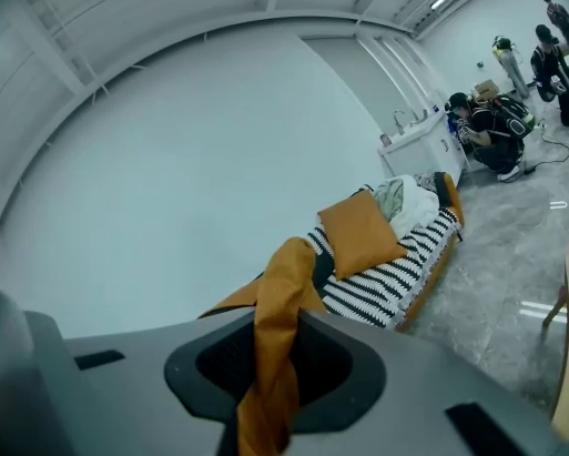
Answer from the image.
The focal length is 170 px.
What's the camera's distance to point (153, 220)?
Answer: About 91.9cm.
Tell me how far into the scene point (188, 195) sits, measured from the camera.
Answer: About 97.7cm from the camera.
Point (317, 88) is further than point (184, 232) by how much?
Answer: 26.0cm more distance.
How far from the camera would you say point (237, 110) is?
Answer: I'd estimate 106.2cm.
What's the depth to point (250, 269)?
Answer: Around 106.0cm.
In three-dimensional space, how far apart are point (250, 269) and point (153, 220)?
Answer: 71.0cm or so.
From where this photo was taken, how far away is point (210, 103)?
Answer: I'd estimate 101.3cm.
